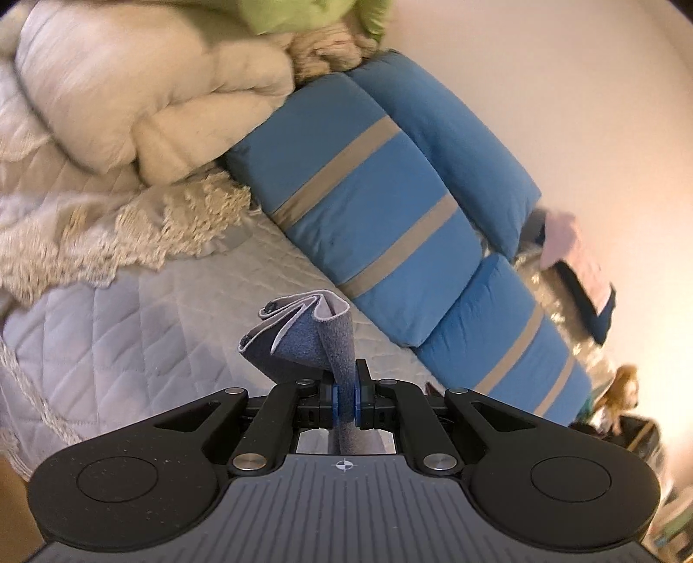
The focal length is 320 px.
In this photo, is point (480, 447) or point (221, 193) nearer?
point (480, 447)

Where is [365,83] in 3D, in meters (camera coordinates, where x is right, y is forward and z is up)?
(0.055, 0.676, 0.514)

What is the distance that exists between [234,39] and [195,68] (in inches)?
3.09

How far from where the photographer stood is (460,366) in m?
0.708

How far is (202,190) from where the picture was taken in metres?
0.464

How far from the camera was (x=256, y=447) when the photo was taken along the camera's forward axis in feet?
0.210

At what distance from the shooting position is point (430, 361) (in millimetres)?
716

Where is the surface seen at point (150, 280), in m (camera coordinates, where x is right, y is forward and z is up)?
(-0.199, 0.289, 0.011)

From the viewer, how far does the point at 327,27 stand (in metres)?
0.476

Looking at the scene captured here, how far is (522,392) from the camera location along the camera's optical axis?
2.353 feet

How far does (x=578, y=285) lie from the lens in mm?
724

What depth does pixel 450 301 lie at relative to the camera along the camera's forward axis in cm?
70.4

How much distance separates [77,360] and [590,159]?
1.343 m

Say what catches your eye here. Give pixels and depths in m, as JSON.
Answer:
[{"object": "grey garment", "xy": [303, 338], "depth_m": 0.137}, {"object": "bed", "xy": [130, 329], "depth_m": 0.237}]

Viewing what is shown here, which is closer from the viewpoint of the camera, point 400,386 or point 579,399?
point 400,386

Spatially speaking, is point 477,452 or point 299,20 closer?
point 477,452

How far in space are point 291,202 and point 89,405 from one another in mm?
506

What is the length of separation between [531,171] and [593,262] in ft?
1.192
